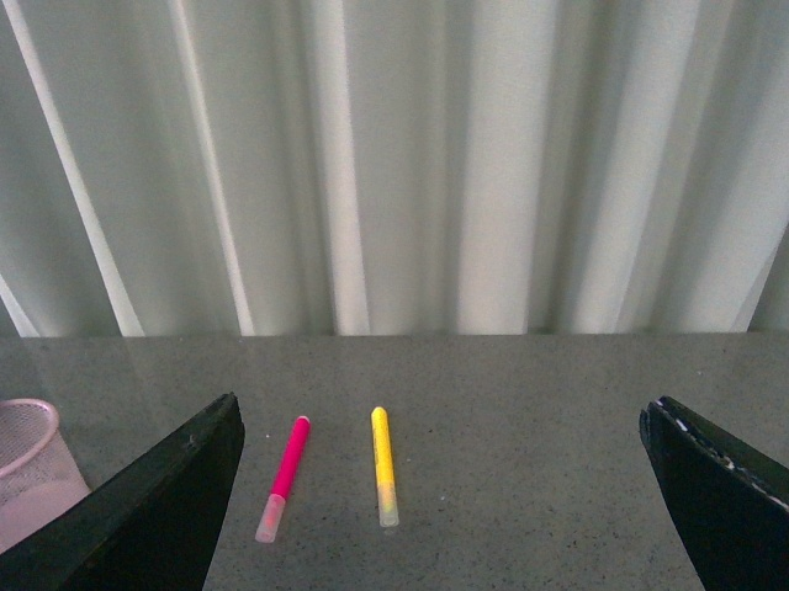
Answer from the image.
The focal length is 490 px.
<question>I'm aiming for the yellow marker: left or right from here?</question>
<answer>left</answer>
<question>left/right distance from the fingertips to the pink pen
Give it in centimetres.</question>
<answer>11.1 cm to the left</answer>
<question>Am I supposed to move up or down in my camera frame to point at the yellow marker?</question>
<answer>down</answer>
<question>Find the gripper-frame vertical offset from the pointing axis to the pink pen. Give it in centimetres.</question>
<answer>28.8 cm down</answer>
